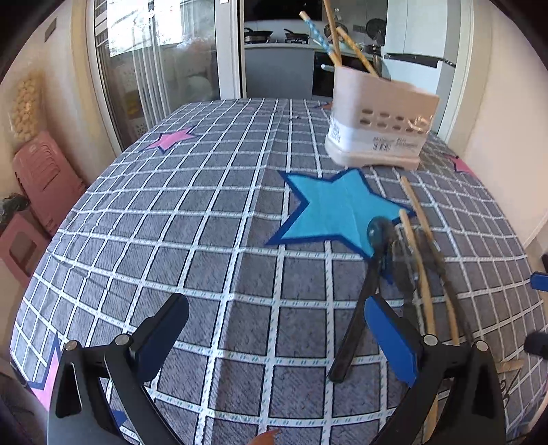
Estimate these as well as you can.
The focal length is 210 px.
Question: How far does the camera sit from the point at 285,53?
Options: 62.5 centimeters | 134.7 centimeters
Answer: 134.7 centimeters

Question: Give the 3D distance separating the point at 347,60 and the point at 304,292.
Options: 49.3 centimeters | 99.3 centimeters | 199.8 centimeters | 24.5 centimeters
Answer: 199.8 centimeters

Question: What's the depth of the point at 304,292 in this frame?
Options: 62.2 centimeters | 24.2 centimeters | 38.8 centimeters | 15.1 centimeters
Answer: 15.1 centimeters

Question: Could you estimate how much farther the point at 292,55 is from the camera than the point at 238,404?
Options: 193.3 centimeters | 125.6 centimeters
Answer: 125.6 centimeters

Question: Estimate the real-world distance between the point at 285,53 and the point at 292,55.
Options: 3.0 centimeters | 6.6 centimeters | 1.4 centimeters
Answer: 6.6 centimeters

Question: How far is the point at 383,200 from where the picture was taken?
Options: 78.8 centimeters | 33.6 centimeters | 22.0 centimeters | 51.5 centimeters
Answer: 22.0 centimeters

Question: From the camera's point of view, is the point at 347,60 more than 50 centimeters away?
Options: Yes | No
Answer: Yes

